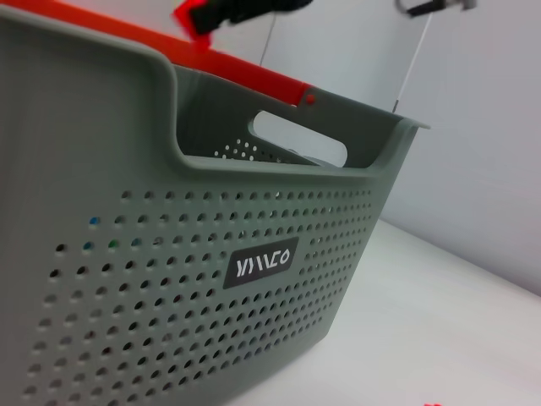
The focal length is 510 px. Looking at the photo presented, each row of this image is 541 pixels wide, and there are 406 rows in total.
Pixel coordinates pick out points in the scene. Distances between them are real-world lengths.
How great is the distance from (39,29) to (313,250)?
0.212m

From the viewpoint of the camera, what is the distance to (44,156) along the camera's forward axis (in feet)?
0.536

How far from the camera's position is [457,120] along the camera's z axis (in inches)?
33.27

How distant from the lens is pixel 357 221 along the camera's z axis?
359 mm

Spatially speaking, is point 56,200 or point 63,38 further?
point 56,200

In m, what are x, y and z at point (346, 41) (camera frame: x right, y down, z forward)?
(0.109, -0.223, 0.700)

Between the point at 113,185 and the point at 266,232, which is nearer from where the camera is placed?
the point at 113,185

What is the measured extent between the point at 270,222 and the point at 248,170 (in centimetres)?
5.1

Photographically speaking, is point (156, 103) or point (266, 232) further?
point (266, 232)

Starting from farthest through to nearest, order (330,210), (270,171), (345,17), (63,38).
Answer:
(345,17) > (330,210) > (270,171) > (63,38)

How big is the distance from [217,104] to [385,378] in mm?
296

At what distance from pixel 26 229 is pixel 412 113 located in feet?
2.637

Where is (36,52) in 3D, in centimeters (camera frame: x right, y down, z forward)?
(-6.4, -4.3, 14.7)

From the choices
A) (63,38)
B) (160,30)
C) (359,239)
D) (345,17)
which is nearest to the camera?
(63,38)

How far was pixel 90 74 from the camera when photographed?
159mm

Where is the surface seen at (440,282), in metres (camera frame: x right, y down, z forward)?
(0.234, 0.101, 0.691)

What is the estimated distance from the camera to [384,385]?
40.3 cm

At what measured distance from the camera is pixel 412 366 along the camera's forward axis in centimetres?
44.6

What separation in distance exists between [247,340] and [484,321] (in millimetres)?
407

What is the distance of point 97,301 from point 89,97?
0.083 m

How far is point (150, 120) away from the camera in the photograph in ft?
0.596

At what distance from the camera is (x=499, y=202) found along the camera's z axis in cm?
82.3

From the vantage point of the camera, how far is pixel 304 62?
65.1 centimetres
